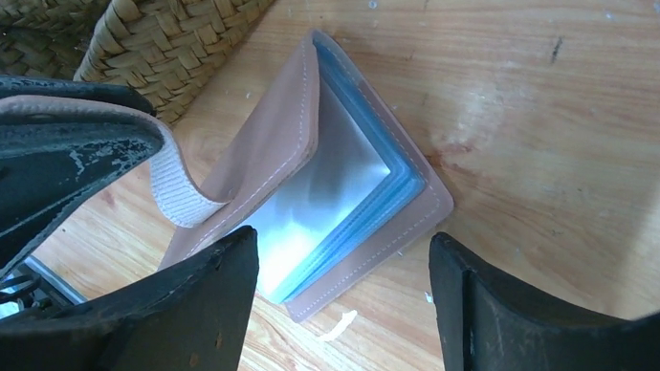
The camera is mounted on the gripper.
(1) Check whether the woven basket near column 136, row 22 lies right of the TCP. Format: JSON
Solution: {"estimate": false}
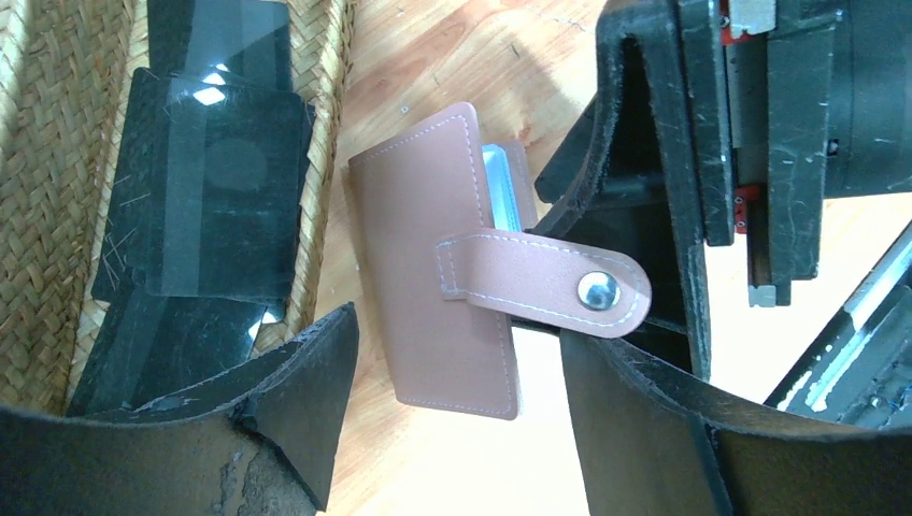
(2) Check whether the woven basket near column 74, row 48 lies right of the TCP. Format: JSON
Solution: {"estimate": false}
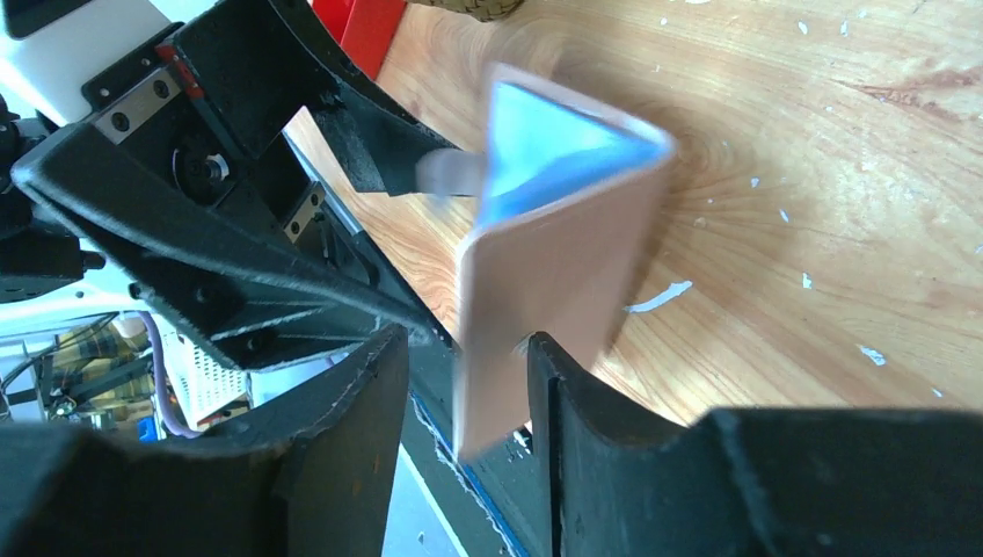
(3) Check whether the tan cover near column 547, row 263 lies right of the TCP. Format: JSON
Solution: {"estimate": true}
